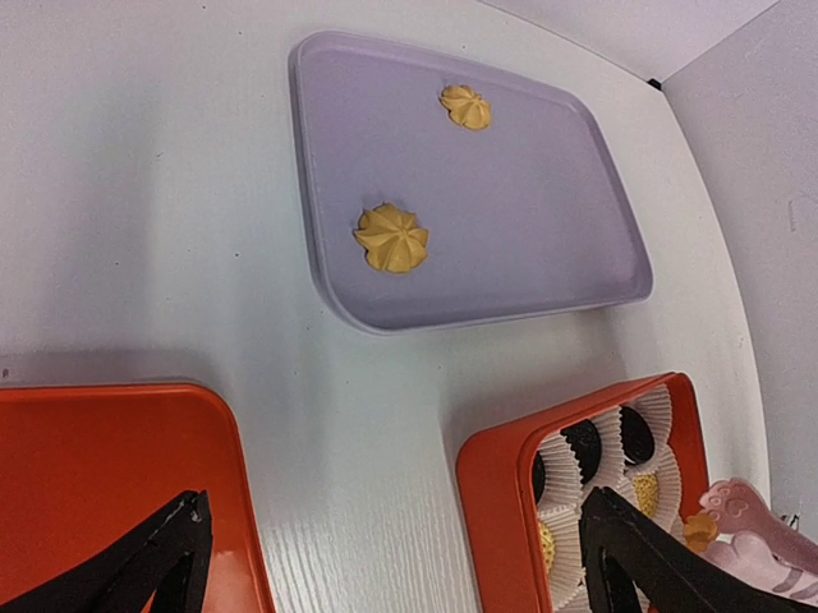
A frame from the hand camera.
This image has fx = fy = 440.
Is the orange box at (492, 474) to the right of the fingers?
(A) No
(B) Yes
(B)
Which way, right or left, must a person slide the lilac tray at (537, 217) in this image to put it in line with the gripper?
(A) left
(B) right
(A)
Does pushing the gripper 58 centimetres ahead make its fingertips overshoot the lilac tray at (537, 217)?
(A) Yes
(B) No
(A)
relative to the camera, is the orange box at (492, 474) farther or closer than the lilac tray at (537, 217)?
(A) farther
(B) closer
(B)
